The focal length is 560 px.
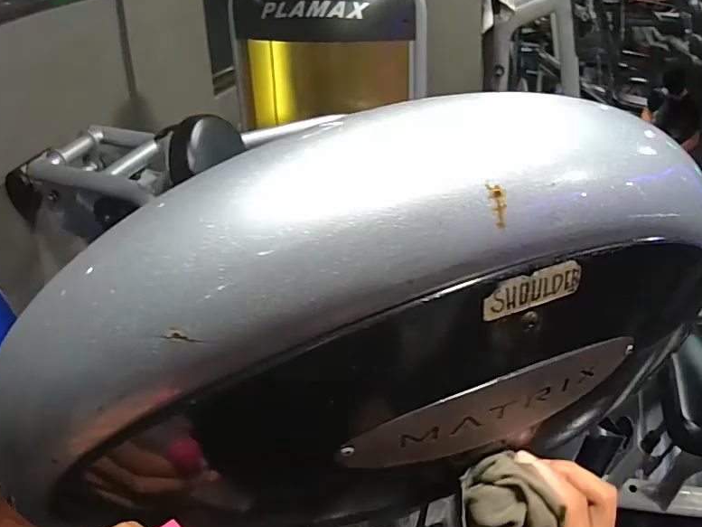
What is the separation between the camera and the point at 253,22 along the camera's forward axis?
1637 millimetres

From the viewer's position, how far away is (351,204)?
19.7 cm

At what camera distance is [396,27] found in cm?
152.6

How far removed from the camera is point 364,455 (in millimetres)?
247

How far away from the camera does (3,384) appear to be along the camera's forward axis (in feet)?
0.790

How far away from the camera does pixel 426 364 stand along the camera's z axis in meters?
0.410

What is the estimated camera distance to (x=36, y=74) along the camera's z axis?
1.389 meters

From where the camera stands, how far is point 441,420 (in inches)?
9.81

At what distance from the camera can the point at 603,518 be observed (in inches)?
10.77
